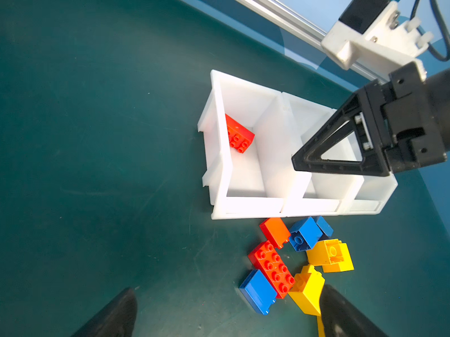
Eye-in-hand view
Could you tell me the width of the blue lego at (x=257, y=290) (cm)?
3.4 centimetres
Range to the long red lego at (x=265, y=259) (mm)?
249 millimetres
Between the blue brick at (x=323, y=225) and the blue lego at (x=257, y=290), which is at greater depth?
the blue brick
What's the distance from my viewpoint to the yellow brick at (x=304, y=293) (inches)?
9.6 inches
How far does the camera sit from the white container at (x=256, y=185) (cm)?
30.6 centimetres
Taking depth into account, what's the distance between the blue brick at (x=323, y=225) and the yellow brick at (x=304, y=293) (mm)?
101 millimetres
